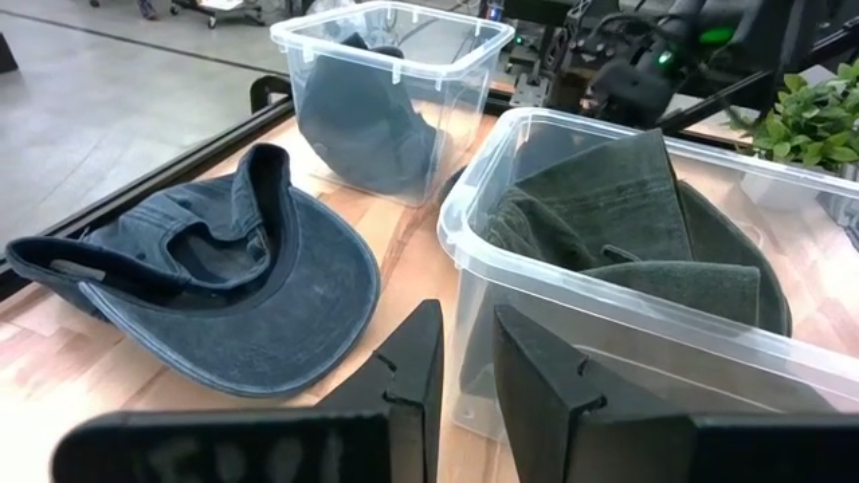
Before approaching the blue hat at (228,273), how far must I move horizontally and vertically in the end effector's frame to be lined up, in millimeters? The alignment correction needed for the blue hat at (228,273) in the tool frame is 175 mm left and 83 mm down.
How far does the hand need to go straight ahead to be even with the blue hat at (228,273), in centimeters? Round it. In the pointing direction, the distance still to close between the jaws and the blue hat at (228,273) is 22 cm.
